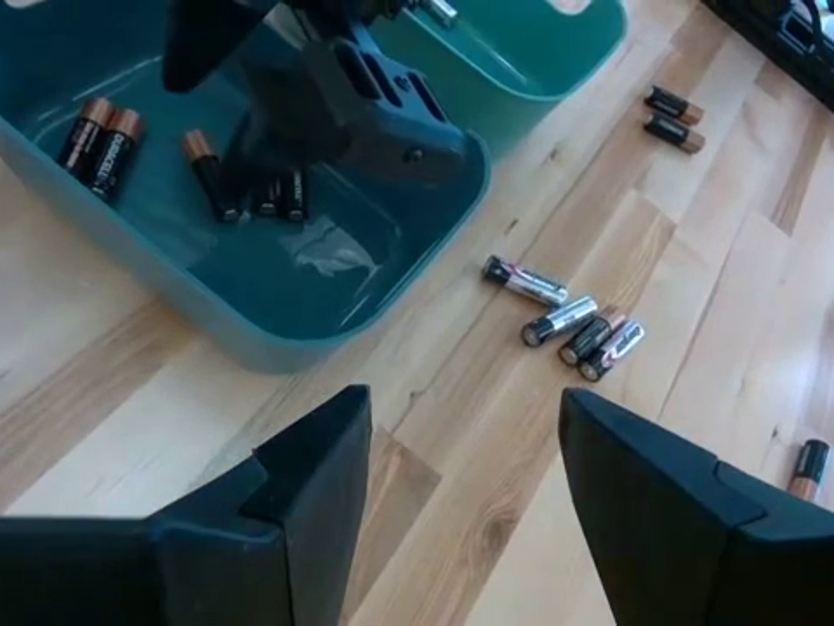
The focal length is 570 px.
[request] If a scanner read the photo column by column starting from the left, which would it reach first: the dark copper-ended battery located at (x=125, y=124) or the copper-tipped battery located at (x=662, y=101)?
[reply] The dark copper-ended battery
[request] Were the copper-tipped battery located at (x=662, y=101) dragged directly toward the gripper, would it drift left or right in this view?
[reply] Left
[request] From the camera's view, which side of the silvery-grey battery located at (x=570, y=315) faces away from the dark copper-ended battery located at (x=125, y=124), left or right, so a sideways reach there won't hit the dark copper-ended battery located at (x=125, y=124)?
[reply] Right
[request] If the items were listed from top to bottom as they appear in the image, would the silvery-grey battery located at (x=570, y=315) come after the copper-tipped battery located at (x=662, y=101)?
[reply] Yes
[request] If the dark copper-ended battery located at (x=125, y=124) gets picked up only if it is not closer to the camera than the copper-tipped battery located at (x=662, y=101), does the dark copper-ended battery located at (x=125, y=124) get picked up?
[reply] No
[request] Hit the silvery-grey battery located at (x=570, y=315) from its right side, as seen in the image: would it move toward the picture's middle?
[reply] Yes
